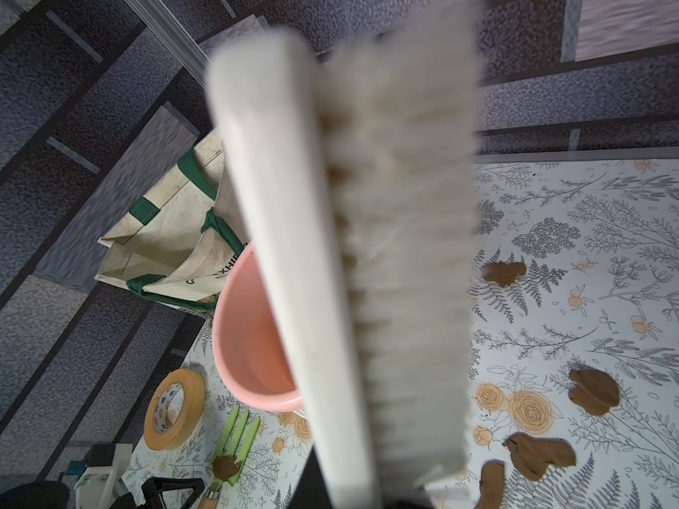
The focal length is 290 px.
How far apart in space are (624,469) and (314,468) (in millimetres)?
347

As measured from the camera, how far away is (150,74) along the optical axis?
1.848 ft

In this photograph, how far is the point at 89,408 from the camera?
1.831 ft

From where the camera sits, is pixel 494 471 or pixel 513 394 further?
pixel 513 394

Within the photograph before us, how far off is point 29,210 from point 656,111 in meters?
0.896

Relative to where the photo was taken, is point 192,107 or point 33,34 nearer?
point 33,34

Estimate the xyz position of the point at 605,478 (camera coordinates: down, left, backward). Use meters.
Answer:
(0.193, -0.246, -0.247)

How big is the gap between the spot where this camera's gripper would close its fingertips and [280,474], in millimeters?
400

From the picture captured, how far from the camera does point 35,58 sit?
451mm

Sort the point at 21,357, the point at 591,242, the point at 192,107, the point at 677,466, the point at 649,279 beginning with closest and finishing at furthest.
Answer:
the point at 677,466, the point at 649,279, the point at 591,242, the point at 21,357, the point at 192,107

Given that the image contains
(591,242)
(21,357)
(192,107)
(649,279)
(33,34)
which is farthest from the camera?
(192,107)

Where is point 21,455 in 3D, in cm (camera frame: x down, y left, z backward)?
(30.8, 52.0, -49.8)

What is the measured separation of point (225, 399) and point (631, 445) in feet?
1.808

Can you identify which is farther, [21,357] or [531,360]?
[21,357]

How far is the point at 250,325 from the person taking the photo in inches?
14.13

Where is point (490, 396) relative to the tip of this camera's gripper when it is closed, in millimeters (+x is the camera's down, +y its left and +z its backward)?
(102, -170, -226)

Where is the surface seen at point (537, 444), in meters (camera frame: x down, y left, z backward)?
(0.183, -0.205, -0.281)

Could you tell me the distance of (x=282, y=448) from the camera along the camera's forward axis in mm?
420

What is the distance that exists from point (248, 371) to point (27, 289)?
0.432 m

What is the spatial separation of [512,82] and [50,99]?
2.281 feet

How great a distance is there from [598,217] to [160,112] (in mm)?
754

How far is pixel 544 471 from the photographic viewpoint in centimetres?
27.0

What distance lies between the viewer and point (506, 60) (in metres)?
0.376

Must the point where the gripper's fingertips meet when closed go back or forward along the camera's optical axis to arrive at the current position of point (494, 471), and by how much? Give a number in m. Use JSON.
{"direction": "forward", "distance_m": 0.195}

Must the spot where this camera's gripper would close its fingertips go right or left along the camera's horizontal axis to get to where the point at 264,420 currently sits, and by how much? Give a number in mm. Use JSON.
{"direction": "left", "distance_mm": 124}

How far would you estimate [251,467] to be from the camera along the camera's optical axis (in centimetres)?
43.2

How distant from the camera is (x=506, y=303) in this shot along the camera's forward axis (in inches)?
14.06
